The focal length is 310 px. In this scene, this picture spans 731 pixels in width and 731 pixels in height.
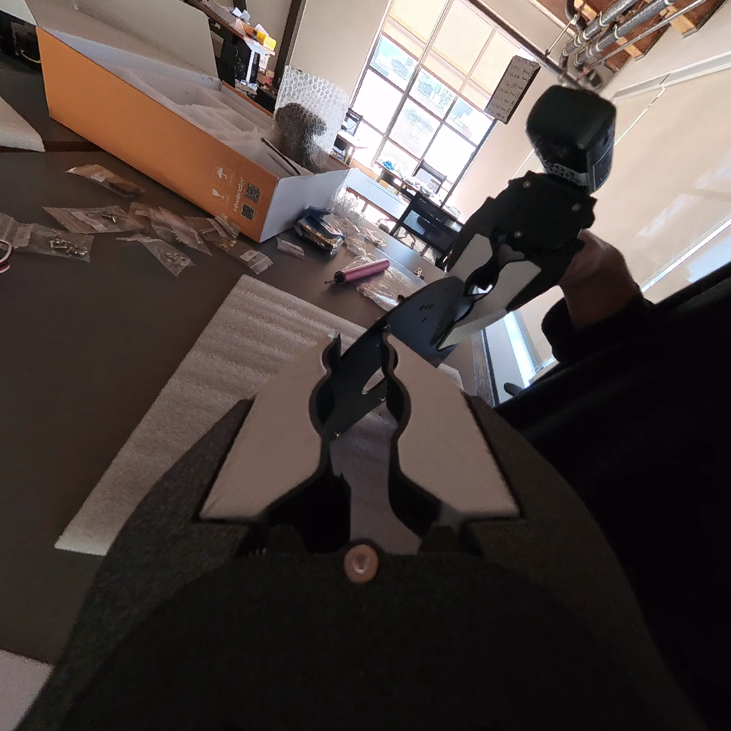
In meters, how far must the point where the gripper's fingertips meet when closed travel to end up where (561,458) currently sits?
0.234

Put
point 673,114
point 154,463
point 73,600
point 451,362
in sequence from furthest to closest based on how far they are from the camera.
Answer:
point 673,114 → point 451,362 → point 154,463 → point 73,600

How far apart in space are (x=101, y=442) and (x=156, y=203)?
31.7cm

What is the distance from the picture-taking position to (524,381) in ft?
8.375

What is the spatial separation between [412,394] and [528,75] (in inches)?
112.42

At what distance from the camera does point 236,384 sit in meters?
0.247

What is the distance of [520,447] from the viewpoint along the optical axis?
7.8 cm

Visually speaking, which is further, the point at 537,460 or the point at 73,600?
the point at 73,600

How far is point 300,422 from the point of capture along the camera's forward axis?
8.5cm

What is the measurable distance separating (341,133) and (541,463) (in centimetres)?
459.9

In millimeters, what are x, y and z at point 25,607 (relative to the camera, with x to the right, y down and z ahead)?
(-142, 101, 128)

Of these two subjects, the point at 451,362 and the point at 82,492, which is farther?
the point at 451,362

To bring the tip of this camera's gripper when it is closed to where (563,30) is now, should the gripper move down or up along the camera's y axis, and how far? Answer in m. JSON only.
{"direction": "up", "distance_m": 4.361}

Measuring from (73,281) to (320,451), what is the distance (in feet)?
0.942

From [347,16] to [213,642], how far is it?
6516 mm

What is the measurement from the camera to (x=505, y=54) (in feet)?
14.799

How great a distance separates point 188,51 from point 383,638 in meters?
0.879

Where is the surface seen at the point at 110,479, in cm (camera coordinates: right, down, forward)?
(-14.0, 6.3, 16.9)

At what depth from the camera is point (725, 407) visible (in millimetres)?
200

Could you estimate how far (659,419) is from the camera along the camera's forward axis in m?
0.229

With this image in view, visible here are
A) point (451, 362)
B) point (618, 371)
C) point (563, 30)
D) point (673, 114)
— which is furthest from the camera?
point (563, 30)

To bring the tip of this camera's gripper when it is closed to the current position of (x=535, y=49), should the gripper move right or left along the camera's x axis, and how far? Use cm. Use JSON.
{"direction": "right", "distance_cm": 230.7}

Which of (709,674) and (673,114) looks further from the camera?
(673,114)

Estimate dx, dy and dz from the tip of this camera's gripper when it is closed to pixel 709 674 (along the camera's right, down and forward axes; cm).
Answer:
(17.3, 17.0, 0.2)

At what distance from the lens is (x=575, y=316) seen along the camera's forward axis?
333 mm

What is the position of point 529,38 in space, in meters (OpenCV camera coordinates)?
(2.250, -4.502, 4.219)

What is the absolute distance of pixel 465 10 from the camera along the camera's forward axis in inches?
171.27
